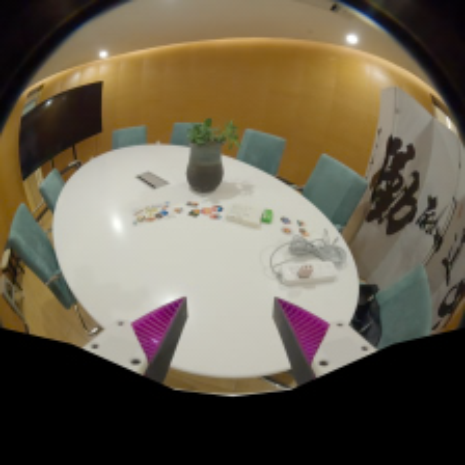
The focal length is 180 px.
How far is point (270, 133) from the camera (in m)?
2.654
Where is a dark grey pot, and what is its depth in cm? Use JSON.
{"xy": [206, 165], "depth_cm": 84.5}
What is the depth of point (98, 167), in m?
1.240
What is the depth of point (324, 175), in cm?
124.7
